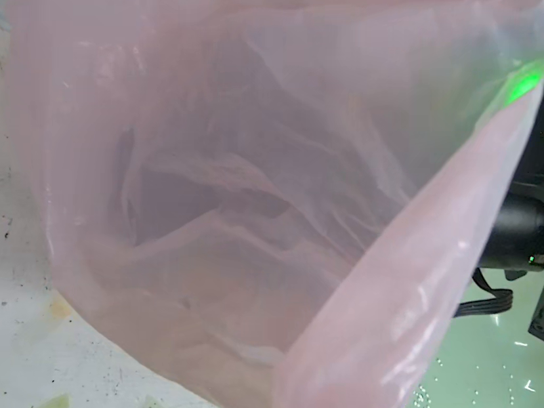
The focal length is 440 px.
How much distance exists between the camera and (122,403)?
26.9 cm

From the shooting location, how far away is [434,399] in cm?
33.4

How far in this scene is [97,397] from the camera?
0.27 meters

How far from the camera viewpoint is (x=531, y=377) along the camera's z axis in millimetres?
360

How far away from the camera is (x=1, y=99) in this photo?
0.29 metres

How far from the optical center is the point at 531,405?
35.5 cm
